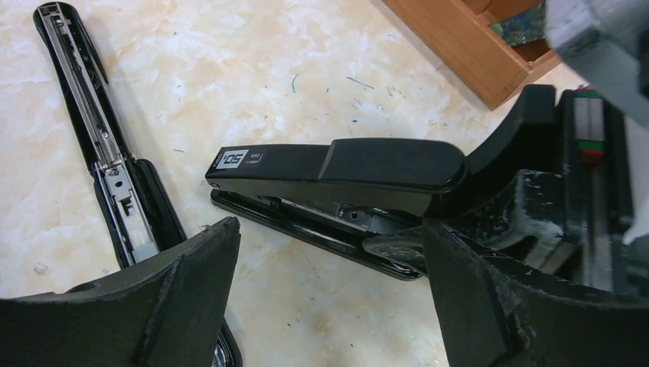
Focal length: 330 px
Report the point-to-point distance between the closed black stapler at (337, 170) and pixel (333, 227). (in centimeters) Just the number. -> 7.1
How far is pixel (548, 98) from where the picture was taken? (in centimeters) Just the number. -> 11.8
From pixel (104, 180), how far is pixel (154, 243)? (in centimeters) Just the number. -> 5.0
